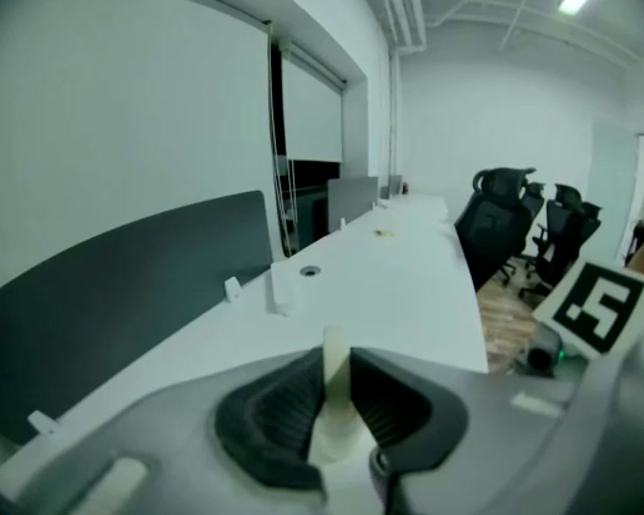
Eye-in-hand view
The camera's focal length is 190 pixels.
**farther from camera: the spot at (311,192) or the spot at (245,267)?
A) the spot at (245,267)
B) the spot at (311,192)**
B

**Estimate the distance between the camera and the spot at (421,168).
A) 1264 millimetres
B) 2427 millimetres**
B

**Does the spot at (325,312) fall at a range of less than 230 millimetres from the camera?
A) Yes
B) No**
B

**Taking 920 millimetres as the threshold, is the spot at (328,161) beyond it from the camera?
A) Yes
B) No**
A

